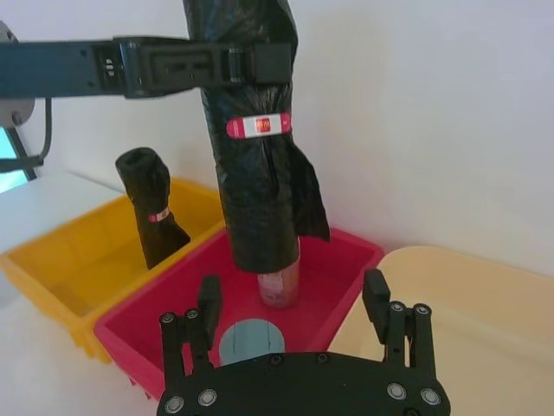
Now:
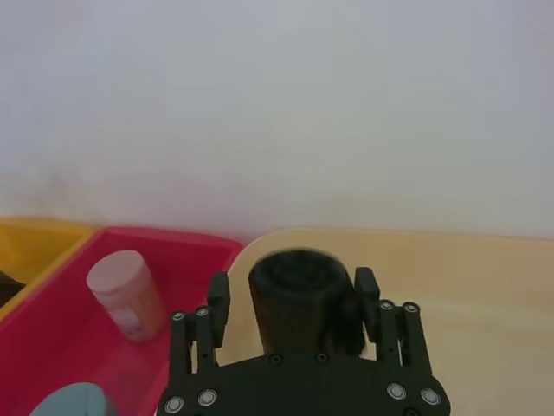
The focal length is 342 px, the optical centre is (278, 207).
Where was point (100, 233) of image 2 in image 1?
hidden
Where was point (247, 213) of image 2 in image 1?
[390, 224]
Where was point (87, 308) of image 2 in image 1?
[232, 268]
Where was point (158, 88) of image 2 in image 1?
[353, 104]
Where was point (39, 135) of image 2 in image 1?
hidden
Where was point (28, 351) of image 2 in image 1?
[193, 287]
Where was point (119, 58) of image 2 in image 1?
[329, 74]
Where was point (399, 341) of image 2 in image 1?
on the gripper
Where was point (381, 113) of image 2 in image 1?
out of view
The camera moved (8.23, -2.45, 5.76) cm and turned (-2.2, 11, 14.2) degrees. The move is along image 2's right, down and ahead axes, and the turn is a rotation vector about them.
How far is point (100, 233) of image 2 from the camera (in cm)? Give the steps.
Match in image 1: hidden, so can't triangulate
Depth ≈ 37.4 cm
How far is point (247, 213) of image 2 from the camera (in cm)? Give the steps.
Match in image 1: (390, 224)
Lens distortion: small
Corrected for the turn = (390, 224) rotated by (2.2, -11, -14.2) degrees = (321, 192)
Disparity in x = 321 - 247 = 74 px
Pixels from centre = 321 - 278 = 43 px
Depth = (focal length · move right - pixels from centre · move ahead) / disparity = (342 · 8.23 - 43 · 5.76) / 74 = (2814.66 - 247.68) / 74 = 2566.98 / 74 = 34.7 cm
